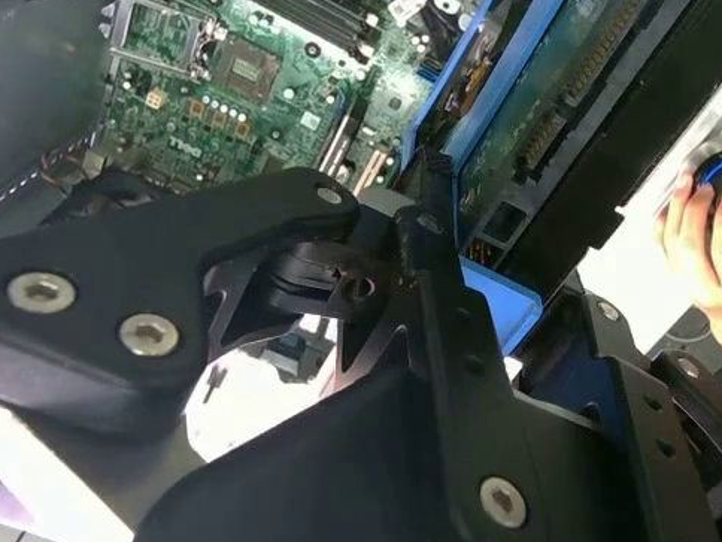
- Grasp planning: width of the small square chip seen at 248,69? A rough figure will do.
- about 4 cm
